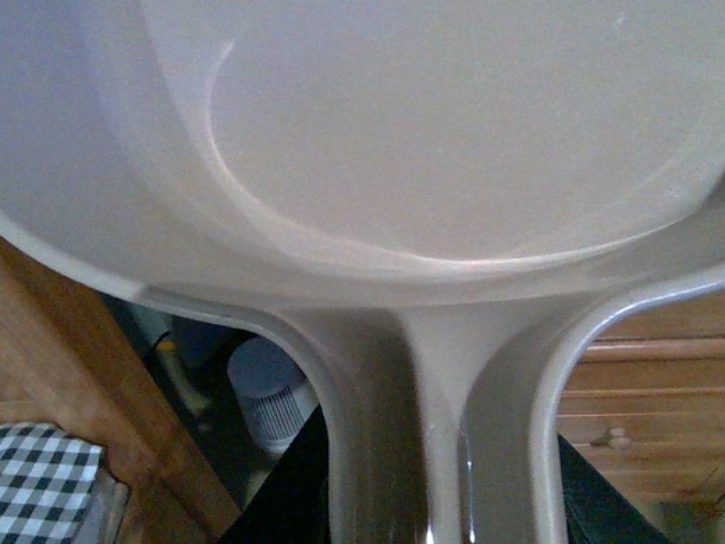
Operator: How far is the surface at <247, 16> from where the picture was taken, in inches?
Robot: 6.8
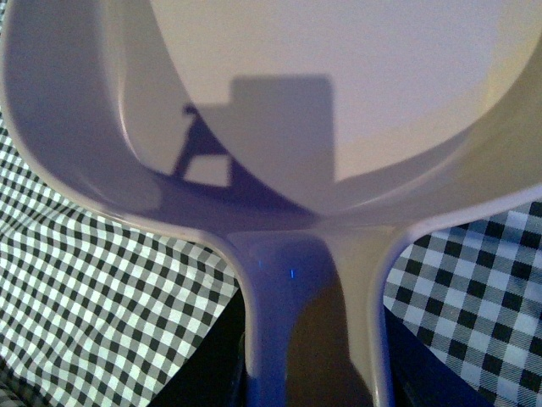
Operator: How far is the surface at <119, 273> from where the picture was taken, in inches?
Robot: 13.7
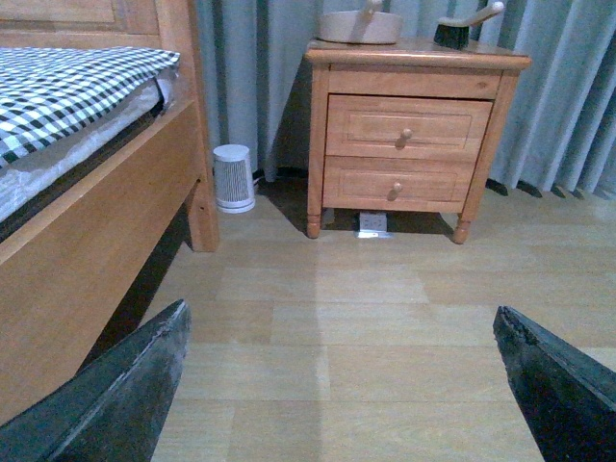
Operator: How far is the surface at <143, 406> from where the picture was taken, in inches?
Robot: 3.1
